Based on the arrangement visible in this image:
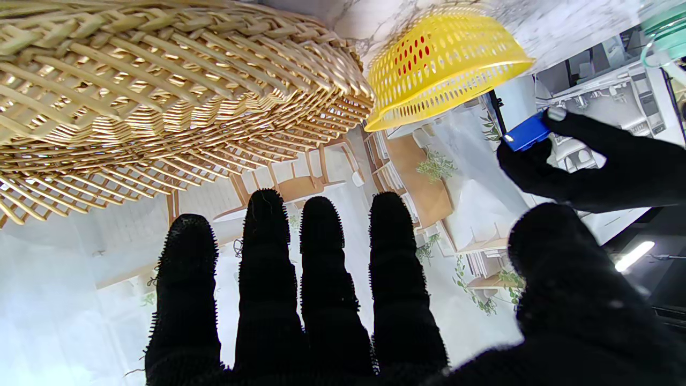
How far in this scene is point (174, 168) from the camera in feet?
1.028

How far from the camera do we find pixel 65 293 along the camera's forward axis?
0.498m

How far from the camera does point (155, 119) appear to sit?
0.259 m

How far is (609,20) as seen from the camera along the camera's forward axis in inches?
19.63

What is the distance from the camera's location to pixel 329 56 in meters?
0.183

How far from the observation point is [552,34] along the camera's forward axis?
47.4 centimetres

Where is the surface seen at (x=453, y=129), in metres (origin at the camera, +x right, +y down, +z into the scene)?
(0.461, -0.261, 1.145)

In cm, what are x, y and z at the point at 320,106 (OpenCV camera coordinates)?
(-1.6, -9.4, 30.6)

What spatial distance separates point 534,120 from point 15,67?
1.147ft

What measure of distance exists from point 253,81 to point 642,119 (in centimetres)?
305.1

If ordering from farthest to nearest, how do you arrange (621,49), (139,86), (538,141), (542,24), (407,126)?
(621,49), (407,126), (542,24), (538,141), (139,86)

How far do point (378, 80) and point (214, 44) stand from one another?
20.4cm

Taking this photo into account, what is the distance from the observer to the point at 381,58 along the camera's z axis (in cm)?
31.4

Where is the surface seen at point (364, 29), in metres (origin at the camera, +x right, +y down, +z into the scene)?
(0.026, -0.149, 0.261)

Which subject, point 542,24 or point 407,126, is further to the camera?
point 407,126

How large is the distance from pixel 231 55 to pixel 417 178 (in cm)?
100.5

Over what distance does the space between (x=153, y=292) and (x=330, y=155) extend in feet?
1.853

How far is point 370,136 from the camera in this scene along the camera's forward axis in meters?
1.030

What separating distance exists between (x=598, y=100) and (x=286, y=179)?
8.145ft

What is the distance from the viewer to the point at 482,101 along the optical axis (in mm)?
1218

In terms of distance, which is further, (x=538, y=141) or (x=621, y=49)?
(x=621, y=49)

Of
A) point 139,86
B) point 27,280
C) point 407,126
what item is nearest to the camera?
point 139,86

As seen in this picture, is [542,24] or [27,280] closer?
[542,24]
